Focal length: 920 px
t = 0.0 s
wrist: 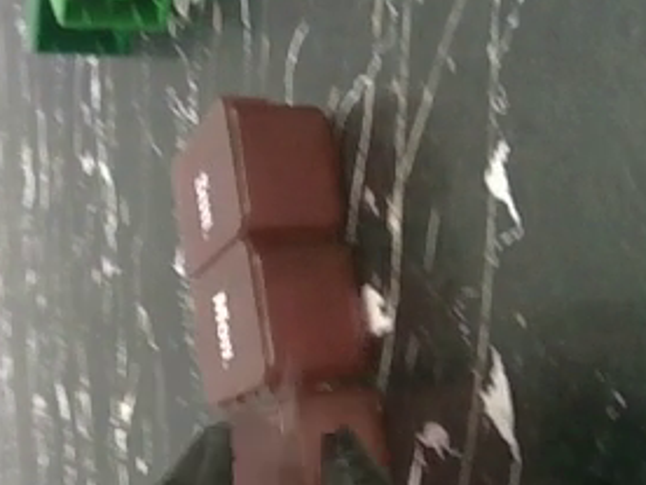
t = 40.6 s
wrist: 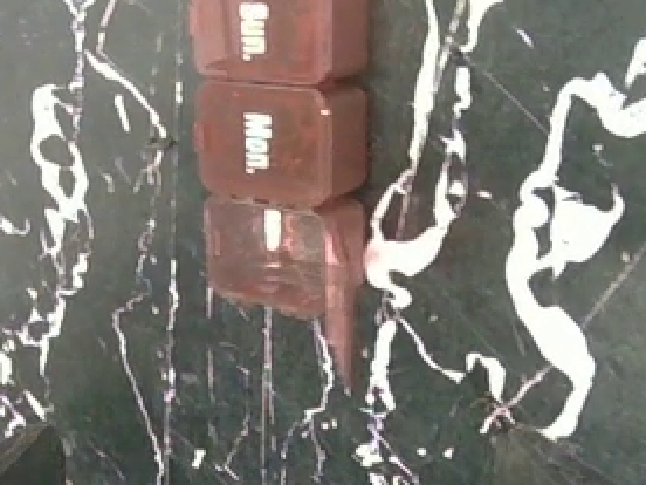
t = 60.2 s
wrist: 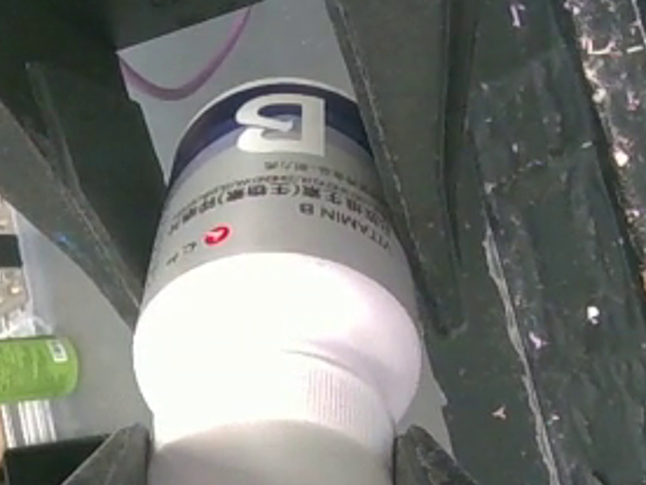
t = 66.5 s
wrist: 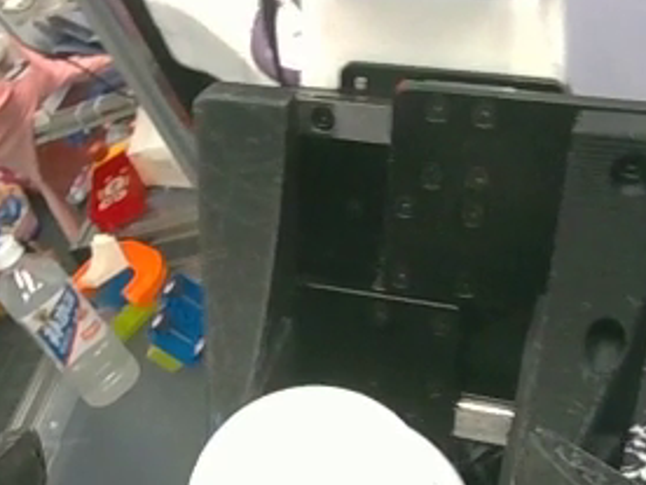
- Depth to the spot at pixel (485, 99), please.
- 19.4 centimeters
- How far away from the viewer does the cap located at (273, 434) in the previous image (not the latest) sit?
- 13.0 centimeters
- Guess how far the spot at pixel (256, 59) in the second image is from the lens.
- 22.0 centimeters
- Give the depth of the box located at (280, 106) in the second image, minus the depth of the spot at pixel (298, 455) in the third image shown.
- 8.8 centimeters
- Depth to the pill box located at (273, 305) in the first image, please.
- 16.7 centimeters
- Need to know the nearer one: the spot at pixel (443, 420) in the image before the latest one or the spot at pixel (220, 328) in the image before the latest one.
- the spot at pixel (220, 328) in the image before the latest one
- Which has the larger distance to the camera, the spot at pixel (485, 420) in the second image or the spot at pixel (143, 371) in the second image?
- the spot at pixel (143, 371) in the second image
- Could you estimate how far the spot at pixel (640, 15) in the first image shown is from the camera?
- 11.5 centimeters
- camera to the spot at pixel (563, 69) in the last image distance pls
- 20.6 centimeters
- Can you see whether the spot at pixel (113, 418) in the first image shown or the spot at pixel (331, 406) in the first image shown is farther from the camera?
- the spot at pixel (113, 418) in the first image shown
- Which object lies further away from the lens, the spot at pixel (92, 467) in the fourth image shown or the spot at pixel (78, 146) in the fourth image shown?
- the spot at pixel (78, 146) in the fourth image shown
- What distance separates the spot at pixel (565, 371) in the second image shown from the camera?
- 22.0 centimeters
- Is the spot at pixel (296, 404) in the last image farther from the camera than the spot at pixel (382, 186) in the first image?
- no
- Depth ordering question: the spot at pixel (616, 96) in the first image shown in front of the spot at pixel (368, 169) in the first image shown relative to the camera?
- yes
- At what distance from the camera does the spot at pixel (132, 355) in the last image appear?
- 96.3 centimeters
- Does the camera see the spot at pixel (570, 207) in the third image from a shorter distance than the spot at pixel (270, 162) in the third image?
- no
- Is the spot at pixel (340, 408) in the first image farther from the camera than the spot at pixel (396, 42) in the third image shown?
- yes
